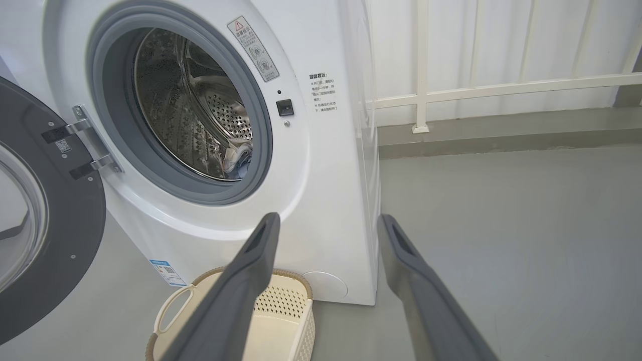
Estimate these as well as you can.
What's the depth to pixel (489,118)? 108.6 cm
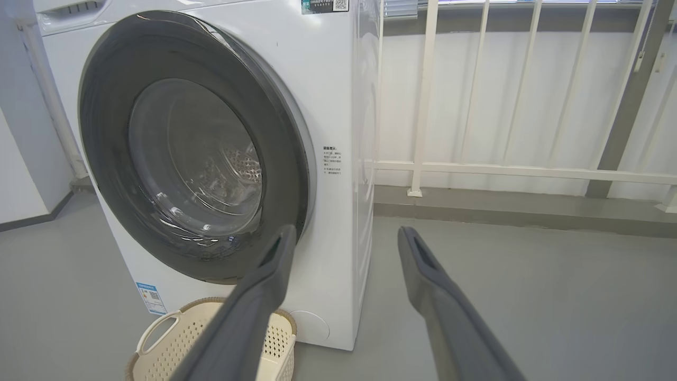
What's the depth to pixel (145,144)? 50.1 cm
